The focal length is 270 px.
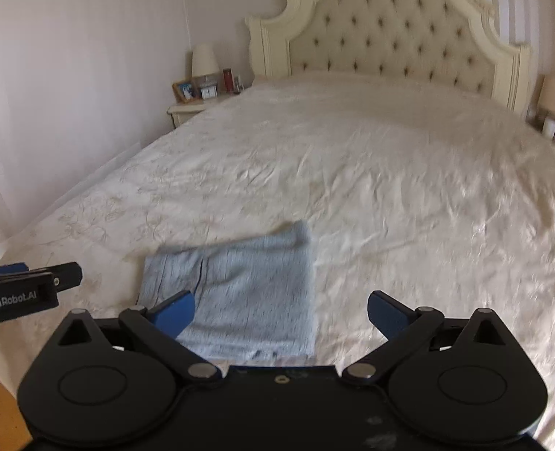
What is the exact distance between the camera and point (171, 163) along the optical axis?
0.814 m

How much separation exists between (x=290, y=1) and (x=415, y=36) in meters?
0.804

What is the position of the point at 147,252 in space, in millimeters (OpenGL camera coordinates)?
(-272, -55, -525)

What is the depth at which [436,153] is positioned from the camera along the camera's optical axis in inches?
27.85

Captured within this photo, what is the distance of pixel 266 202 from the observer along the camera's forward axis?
0.596m

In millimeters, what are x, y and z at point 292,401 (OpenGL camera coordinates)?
(3, -37, -49)

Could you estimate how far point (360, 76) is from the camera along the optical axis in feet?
4.563

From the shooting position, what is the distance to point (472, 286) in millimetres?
368

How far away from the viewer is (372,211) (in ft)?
1.774

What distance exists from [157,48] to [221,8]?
57.6cm

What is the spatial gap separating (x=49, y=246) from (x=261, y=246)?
0.617 meters

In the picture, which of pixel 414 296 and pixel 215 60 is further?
pixel 215 60

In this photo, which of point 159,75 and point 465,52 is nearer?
point 465,52

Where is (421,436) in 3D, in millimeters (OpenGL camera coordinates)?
(27, -40, -35)

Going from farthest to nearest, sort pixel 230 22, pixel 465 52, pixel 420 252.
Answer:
1. pixel 230 22
2. pixel 465 52
3. pixel 420 252

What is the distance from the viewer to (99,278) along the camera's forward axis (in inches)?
19.09

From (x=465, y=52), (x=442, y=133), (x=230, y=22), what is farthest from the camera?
(x=230, y=22)

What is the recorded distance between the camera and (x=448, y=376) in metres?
0.049

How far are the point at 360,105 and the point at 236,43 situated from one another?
127.6 centimetres

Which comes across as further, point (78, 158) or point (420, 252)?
point (78, 158)

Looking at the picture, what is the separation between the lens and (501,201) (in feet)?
1.694

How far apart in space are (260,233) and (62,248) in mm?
538

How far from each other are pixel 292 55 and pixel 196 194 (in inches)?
56.10
